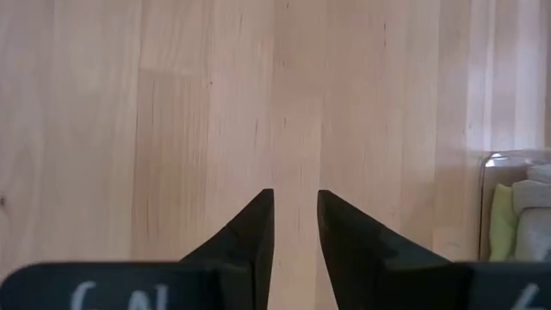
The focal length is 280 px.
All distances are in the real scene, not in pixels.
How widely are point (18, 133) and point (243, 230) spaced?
6.77 inches

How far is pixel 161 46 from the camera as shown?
191 mm

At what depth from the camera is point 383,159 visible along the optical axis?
267 mm

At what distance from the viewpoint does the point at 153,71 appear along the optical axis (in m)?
0.190

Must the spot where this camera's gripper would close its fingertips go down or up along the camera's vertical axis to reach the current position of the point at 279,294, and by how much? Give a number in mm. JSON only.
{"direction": "down", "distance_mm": 94}

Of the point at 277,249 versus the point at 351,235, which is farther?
the point at 277,249

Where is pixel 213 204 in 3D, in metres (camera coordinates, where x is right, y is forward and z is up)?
(-0.045, 0.206, -0.036)

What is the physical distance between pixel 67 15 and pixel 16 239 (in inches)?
5.42

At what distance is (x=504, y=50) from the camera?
1.105 feet

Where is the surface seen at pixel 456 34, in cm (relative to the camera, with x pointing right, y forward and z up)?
(19.8, 30.5, 13.3)

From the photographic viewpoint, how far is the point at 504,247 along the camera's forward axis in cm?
30.4

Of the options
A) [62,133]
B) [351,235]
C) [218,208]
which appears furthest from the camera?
[218,208]

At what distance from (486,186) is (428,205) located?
0.095m

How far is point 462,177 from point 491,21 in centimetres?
18.9

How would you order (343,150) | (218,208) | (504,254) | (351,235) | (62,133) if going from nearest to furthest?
(351,235) → (62,133) → (218,208) → (343,150) → (504,254)

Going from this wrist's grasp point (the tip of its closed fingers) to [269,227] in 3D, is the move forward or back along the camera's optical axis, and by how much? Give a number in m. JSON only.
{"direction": "back", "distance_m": 0.031}

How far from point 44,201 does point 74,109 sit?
58mm

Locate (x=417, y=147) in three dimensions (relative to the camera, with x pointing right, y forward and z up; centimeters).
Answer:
(14.4, 28.4, 0.8)

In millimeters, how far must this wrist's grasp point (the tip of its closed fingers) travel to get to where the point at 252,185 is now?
112

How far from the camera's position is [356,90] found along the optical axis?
25.4 centimetres

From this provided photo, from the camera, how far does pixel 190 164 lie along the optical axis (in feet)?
0.655

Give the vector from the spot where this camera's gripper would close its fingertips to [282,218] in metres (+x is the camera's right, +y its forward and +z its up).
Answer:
(-0.005, 0.118, -0.032)

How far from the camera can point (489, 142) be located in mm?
327

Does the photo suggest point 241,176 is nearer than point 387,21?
Yes

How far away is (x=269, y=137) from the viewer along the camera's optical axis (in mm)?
222

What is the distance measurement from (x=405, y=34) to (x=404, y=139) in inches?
4.06
